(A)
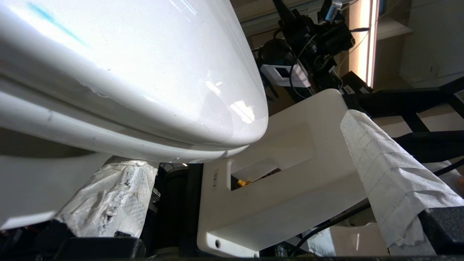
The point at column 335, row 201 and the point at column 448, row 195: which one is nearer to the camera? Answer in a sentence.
Measured from the camera, the closer of the point at column 335, row 201 and the point at column 448, row 195 is the point at column 448, row 195.
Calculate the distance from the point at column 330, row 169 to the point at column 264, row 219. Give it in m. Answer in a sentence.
The real-world distance between the point at column 330, row 169 and the point at column 264, row 219 is approximately 0.104 m.
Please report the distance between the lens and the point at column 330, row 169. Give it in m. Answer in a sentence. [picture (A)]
The distance from the camera to the point at column 330, row 169 comes out to 0.262 m.
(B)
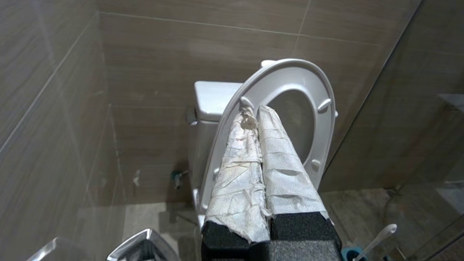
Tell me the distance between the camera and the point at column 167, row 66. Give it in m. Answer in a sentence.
The point at column 167, row 66 sits 0.832 m from the camera.
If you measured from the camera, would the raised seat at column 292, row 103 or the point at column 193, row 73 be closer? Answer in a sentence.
Of the raised seat at column 292, row 103 and the point at column 193, row 73, nearest the camera position is the raised seat at column 292, row 103.
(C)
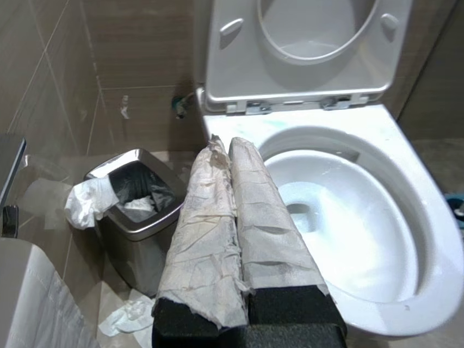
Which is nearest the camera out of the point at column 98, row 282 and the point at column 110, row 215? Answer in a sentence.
Comparing how far the point at column 98, row 282 and the point at column 110, row 215 are from the camera, the nearer is the point at column 110, row 215.
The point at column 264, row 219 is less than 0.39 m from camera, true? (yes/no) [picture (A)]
yes
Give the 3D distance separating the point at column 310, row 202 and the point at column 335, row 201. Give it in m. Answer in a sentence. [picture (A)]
Taking depth into account, the point at column 310, row 202 and the point at column 335, row 201 are 0.029 m apart.
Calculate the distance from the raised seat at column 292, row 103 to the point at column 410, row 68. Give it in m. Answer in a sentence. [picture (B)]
A straight line from the raised seat at column 292, row 103 to the point at column 410, row 68 would be 0.640 m long.
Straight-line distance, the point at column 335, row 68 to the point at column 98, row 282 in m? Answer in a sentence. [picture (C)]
The Euclidean distance from the point at column 335, row 68 to the point at column 98, row 282 measures 0.748 m.
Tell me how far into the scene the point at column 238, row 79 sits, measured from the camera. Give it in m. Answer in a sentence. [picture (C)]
From where the picture was taken, the point at column 238, row 79 is about 0.703 m away.
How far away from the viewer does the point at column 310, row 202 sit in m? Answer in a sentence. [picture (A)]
The z-distance from the camera to the point at column 310, row 202 is 0.275 m.
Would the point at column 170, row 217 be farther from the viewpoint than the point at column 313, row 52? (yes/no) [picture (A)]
no
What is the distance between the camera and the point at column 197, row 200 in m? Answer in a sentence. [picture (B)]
The estimated depth of the point at column 197, row 200 from the camera is 0.808 m.
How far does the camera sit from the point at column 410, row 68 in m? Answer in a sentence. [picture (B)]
The point at column 410, row 68 lies at roughly 0.973 m from the camera.
